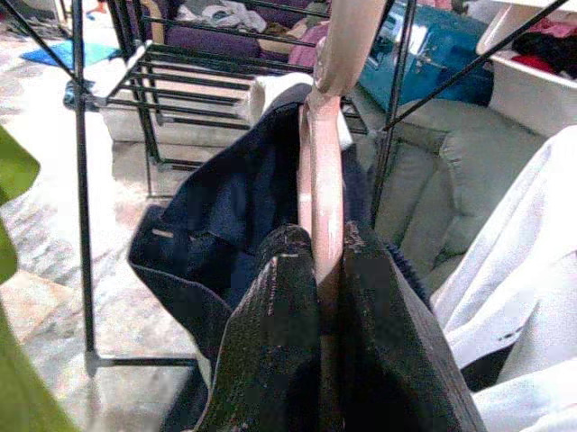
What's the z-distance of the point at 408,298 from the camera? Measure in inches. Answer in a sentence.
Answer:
The point at 408,298 appears at a camera distance of 2.6 in.
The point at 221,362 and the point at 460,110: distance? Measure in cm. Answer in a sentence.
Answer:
The distance from the point at 221,362 to the point at 460,110 is 87.2 cm.
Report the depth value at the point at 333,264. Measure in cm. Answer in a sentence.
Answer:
Measured from the camera, the point at 333,264 is 7.7 cm away.
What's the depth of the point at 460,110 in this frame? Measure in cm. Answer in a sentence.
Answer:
The point at 460,110 has a depth from the camera of 80.3 cm.
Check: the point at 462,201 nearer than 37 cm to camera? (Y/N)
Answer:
N.
